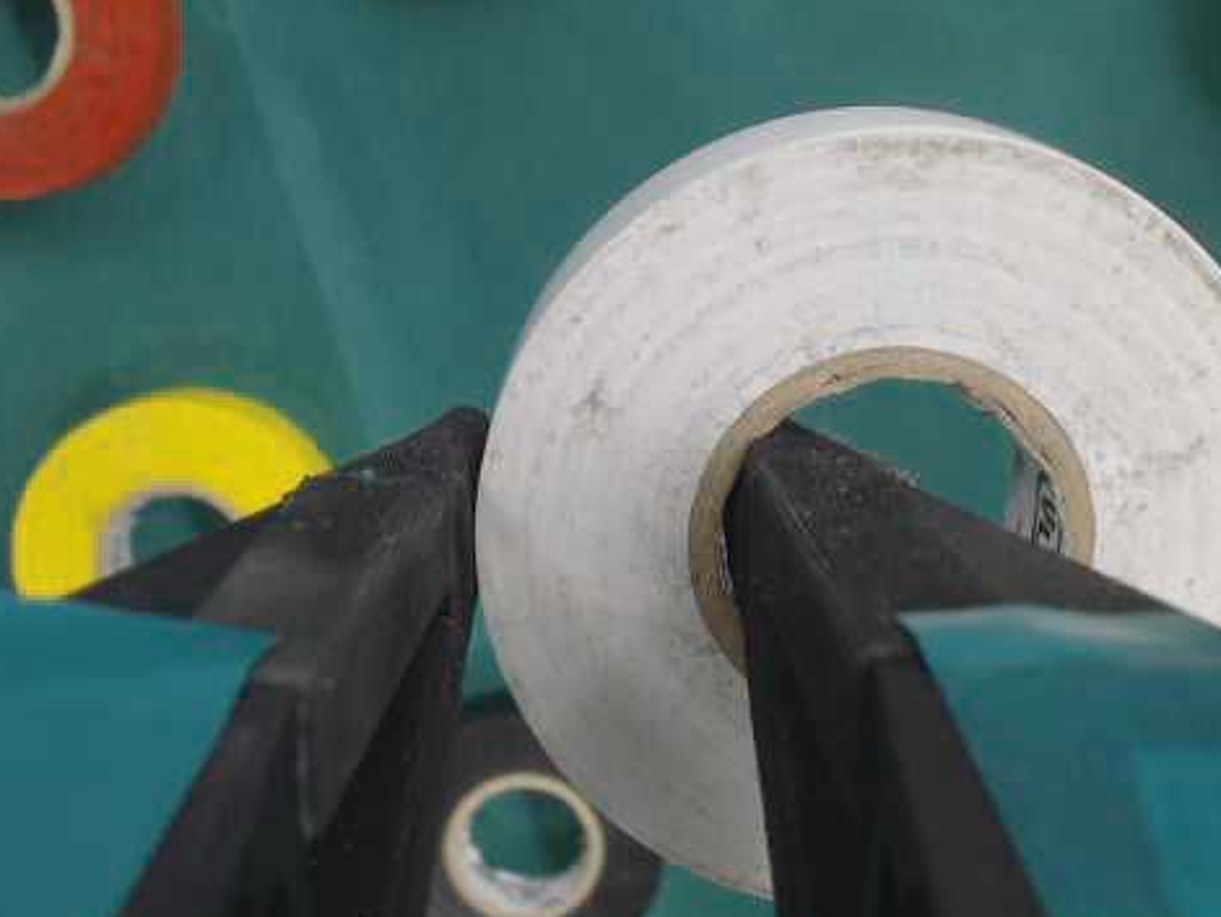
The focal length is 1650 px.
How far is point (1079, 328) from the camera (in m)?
0.14
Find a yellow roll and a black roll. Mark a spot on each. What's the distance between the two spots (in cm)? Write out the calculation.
Yellow roll: pixel (118, 487), depth ≈ 38.1 cm
Black roll: pixel (616, 910), depth ≈ 40.4 cm
Difference across the image ≈ 15.6 cm
Depth difference = 40.4 - 38.1 = 2.3 cm
Total distance = √(difference across the image² + depth difference²) = √(15.6² + 2.3²) = 15.8 cm
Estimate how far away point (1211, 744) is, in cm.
8.7
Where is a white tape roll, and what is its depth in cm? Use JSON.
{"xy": [866, 240], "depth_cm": 13.7}
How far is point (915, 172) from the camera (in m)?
0.14
